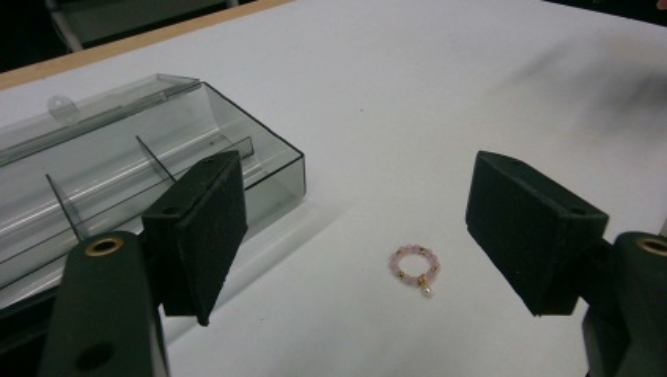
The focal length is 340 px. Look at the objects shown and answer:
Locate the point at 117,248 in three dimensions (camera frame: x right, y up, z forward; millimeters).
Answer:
(-45, -13, 70)

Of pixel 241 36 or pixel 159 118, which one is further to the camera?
pixel 241 36

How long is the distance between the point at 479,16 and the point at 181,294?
535mm

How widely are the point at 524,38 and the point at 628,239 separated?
17.30 inches

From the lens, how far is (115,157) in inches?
9.75

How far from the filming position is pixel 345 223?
219 mm

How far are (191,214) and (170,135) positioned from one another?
8.67 inches

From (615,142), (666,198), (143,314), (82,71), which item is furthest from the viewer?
(82,71)

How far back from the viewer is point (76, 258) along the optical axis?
67 millimetres

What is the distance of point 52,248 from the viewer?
0.207m

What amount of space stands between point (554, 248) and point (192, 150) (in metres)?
0.255

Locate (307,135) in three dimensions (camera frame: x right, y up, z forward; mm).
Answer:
(-20, 43, 285)

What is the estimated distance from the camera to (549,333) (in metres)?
0.167

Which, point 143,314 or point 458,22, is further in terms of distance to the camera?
point 458,22

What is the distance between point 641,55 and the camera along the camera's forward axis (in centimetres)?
38.1

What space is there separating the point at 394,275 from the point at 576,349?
92 mm

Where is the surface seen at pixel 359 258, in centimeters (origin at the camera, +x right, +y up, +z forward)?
(1.6, -4.1, 20.0)

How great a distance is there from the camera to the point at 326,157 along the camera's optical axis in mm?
264

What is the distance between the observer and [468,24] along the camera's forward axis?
0.456 metres

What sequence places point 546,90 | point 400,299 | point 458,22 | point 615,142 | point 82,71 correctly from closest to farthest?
point 400,299
point 615,142
point 546,90
point 82,71
point 458,22

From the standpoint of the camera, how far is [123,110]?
0.234 m

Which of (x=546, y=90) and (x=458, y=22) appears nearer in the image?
(x=546, y=90)

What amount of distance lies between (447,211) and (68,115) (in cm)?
33.6
